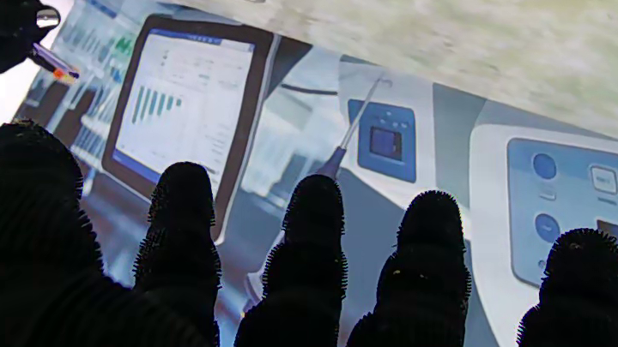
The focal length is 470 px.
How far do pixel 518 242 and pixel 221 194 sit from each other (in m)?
0.434

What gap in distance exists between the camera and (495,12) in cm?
29.7

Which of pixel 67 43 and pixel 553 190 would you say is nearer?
pixel 553 190

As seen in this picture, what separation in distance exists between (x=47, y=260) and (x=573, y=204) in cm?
57.6

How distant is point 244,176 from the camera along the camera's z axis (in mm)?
751

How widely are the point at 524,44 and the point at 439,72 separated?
13.6cm

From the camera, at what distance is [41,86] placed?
1.093 m

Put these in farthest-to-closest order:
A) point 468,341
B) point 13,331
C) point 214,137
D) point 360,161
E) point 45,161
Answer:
point 214,137, point 360,161, point 468,341, point 45,161, point 13,331

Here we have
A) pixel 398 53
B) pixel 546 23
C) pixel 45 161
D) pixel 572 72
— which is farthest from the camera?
pixel 398 53

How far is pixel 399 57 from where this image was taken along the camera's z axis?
46.6 cm

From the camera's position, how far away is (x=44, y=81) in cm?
109.2

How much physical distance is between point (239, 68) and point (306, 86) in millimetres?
152

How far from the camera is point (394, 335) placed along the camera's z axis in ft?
0.343

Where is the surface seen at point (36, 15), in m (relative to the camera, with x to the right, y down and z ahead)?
(-0.213, -0.123, 0.340)

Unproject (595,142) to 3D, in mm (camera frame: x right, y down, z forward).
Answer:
(318, -36, 546)

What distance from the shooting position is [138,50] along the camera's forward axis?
3.164ft

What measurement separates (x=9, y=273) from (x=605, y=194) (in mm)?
591

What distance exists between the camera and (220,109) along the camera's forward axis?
2.670ft

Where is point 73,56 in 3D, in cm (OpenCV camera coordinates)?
(-56.5, -27.9, 106.3)

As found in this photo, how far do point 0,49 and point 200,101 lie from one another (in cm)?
50.9

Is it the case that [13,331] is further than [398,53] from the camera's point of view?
No

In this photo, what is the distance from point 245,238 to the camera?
2.360 ft

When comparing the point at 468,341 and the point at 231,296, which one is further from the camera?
the point at 231,296
